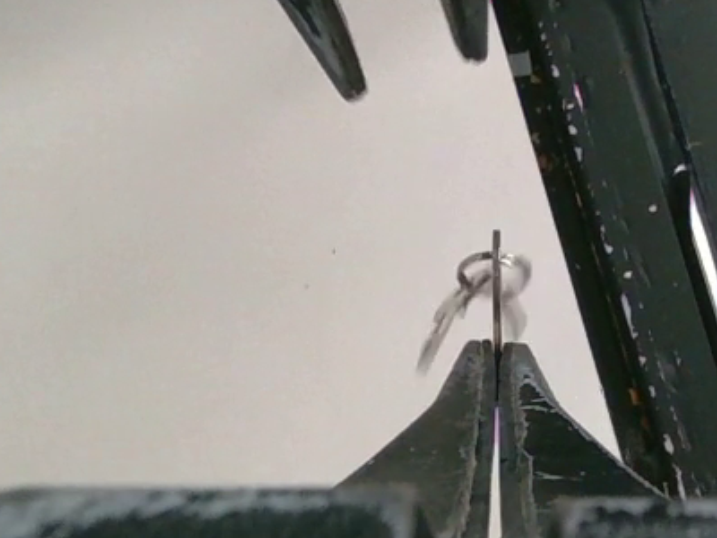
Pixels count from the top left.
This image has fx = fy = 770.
> How far does the point at (708, 122) sit from the point at (366, 183)?
Options: 13 cm | 19 cm | 39 cm | 27 cm
19 cm
> Find the real distance, not the image one, between the point at (606, 189) and the point at (129, 476).
Options: 4 cm | 15 cm | 29 cm | 8 cm
29 cm
> camera to the point at (38, 445) distance pls
Options: 21 cm | 80 cm | 41 cm
41 cm
> What's the distance to the point at (708, 122) from the camera position?
Options: 40 cm | 19 cm | 81 cm | 164 cm
40 cm
> If you stretched a string from the point at (348, 368) straight to the point at (420, 295), how long would it be?
Options: 4 cm | 3 cm | 5 cm | 2 cm
5 cm
> Find out if the point at (606, 189) is farther than 65 cm from the camera
Options: Yes | No
No
> distance camera the point at (129, 476)
Options: 28 cm | 41 cm
41 cm
